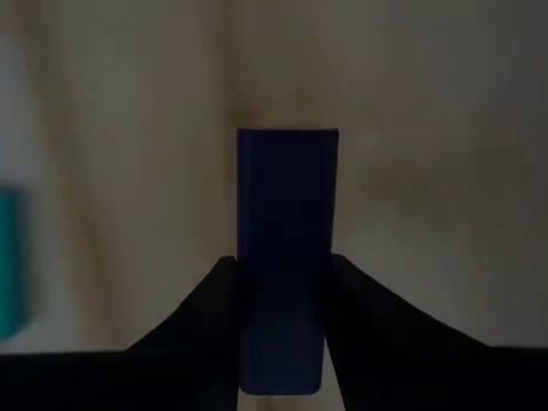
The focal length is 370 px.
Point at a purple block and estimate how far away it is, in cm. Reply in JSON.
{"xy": [285, 246], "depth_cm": 9.5}
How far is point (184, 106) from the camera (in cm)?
15.4
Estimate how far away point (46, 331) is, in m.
0.193
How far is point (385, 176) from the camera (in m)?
0.147
